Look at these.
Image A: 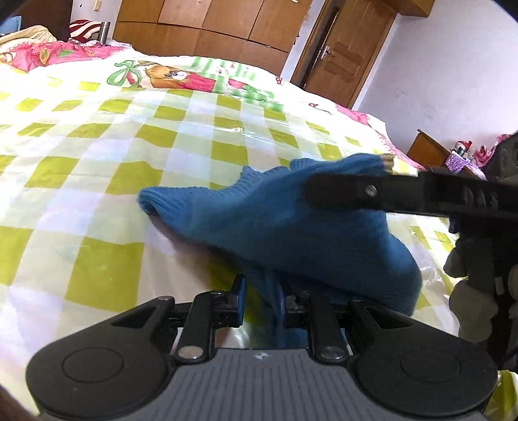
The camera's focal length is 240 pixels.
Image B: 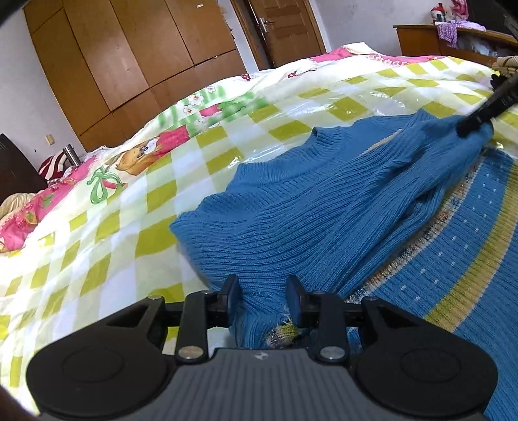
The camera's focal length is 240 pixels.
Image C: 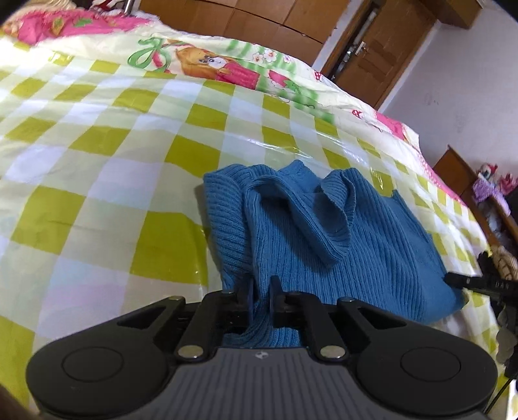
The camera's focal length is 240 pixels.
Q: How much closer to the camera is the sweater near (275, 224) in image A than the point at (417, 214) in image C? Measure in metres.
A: 0.26m.
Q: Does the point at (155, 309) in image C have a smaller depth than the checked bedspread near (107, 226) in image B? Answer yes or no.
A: Yes.
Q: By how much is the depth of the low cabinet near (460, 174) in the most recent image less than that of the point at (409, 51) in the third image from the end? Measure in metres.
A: 0.69m.
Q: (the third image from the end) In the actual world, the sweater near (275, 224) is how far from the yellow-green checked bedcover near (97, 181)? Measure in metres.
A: 0.19m.
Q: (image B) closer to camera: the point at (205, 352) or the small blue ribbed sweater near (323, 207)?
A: The point at (205, 352).
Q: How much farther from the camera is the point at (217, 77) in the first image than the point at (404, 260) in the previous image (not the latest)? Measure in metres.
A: 0.52m.
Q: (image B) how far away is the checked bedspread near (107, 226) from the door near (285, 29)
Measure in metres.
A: 2.73m.
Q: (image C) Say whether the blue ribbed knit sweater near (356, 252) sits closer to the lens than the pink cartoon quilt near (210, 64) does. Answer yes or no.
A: Yes.
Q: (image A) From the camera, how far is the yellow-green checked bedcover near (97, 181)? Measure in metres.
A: 0.20m.
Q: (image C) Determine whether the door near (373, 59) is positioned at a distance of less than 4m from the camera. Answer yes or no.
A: Yes.
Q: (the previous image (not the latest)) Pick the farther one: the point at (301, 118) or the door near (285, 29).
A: The door near (285, 29).
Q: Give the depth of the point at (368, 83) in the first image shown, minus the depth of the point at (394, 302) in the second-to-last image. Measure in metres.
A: 2.38m.
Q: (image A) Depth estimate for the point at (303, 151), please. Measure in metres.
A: 0.44m.
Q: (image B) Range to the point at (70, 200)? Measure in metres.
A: 0.45m.
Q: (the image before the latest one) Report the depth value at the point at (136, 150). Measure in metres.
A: 0.51m.
